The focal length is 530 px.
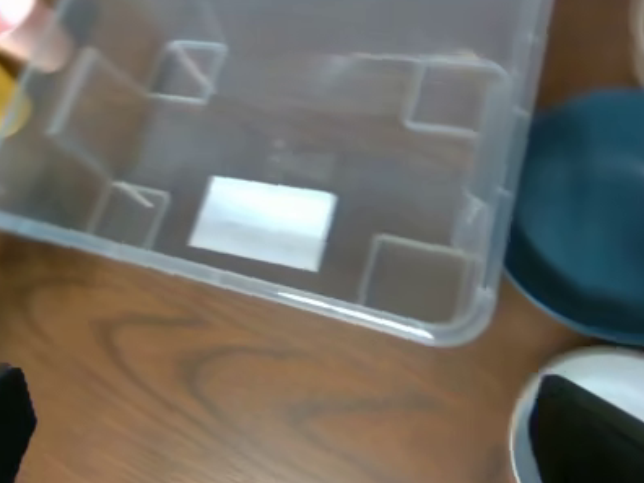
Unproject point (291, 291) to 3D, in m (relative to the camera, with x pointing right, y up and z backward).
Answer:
(-0.021, -0.034, -0.359)

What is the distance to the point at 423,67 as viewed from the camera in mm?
463

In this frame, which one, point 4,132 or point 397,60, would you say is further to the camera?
point 397,60

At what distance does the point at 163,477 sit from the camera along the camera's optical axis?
0.42 metres

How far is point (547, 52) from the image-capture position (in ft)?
1.48

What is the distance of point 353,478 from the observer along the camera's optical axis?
0.39 m

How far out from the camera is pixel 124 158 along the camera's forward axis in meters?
0.51

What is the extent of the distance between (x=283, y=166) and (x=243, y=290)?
155 millimetres

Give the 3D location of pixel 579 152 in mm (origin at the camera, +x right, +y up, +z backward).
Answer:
(190, 67, -407)

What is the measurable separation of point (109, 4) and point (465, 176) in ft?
1.17

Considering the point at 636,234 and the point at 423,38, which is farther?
the point at 423,38

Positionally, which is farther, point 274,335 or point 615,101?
point 274,335

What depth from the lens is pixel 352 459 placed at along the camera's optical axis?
395 mm

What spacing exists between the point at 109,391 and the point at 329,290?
21.5 centimetres

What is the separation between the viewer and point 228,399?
0.43 meters

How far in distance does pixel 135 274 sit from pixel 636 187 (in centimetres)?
41.6

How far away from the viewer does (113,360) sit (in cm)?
46.2

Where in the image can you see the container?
[248, 275]
